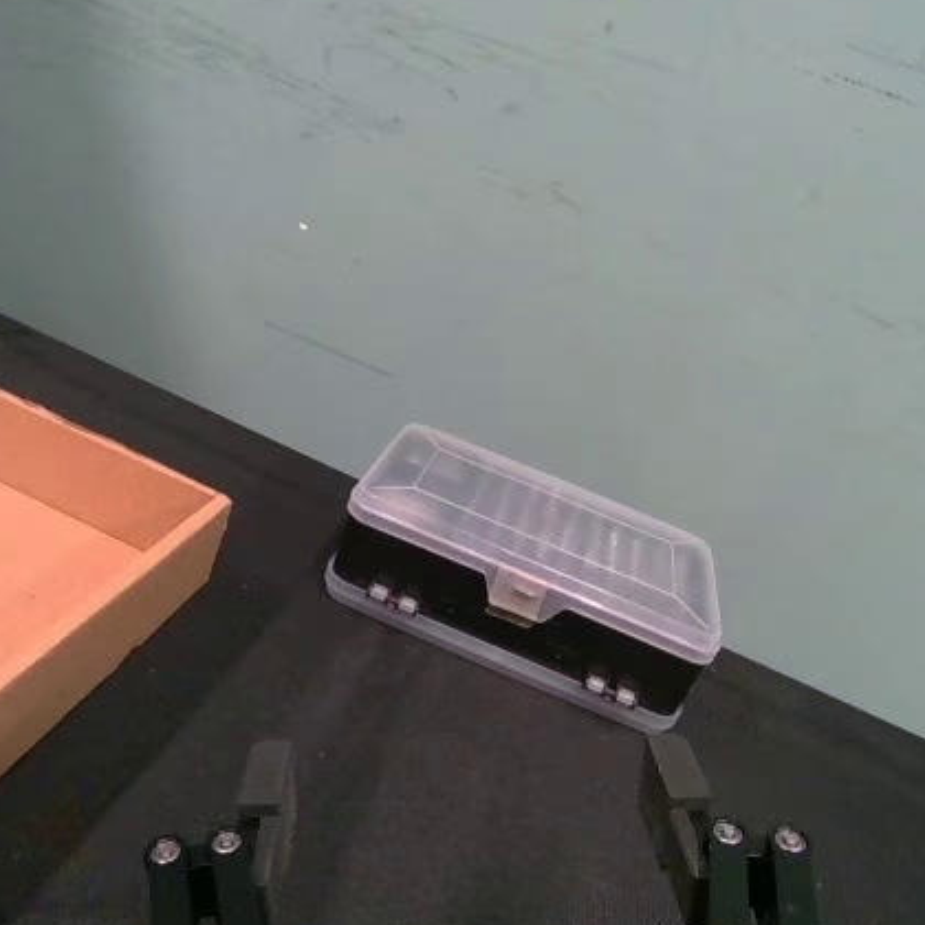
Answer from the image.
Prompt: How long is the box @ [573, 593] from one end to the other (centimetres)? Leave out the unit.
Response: 15.2

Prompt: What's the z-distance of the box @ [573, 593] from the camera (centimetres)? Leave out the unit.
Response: 33.2

